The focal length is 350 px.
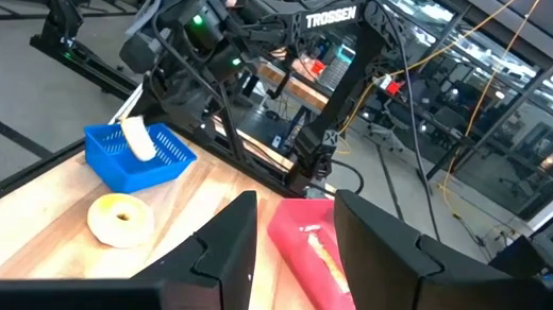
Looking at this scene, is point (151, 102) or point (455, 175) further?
point (455, 175)

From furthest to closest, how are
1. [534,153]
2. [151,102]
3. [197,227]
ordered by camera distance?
[534,153]
[197,227]
[151,102]

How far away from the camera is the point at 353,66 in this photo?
64.7 centimetres

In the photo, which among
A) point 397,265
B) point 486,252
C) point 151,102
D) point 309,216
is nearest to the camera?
point 397,265

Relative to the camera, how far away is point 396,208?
3.286m

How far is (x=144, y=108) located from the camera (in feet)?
1.677

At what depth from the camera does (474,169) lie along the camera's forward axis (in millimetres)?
4087

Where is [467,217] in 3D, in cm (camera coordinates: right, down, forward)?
(219.7, 71.6, 402.0)

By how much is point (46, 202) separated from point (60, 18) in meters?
0.445

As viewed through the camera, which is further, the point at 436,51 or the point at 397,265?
the point at 436,51

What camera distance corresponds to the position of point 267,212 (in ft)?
2.269

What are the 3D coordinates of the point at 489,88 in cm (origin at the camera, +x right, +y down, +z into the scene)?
(229.9, -71.7, 375.6)

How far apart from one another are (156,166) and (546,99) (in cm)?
438.4

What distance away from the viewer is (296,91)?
5.530ft

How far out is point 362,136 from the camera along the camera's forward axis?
4760mm

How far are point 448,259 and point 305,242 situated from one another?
52.6 cm

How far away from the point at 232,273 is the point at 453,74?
427.4 cm

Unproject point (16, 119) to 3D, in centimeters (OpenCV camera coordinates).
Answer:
(-135.9, -18.6, 176.9)

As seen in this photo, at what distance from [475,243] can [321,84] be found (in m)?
2.845

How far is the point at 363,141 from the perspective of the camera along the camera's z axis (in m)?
4.555

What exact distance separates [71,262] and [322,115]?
19.53 inches

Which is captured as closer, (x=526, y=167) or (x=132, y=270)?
(x=132, y=270)

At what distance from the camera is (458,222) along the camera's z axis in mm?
3855
